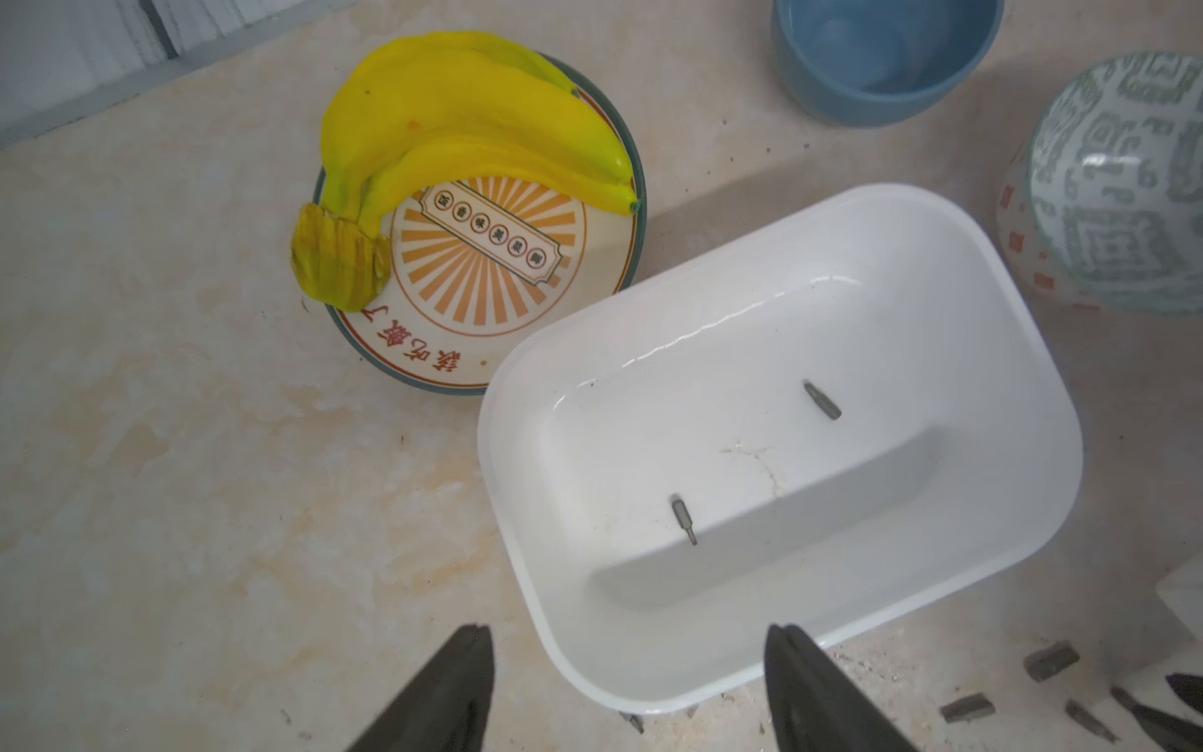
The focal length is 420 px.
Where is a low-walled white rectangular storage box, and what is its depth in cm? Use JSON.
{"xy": [913, 274], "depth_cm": 19.7}
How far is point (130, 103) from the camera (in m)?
0.288
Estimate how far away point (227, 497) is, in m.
0.256
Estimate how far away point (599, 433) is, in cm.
24.3
